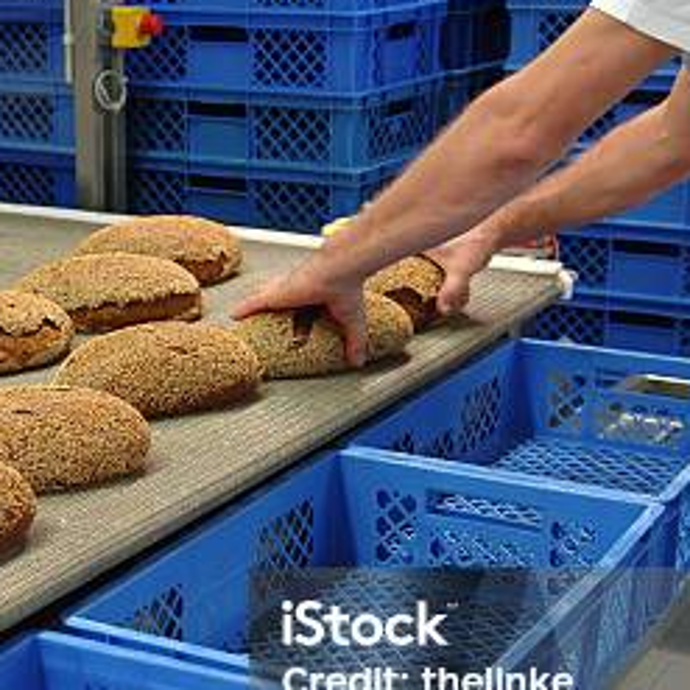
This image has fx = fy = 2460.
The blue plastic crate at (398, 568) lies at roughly 2.44 m from the camera.
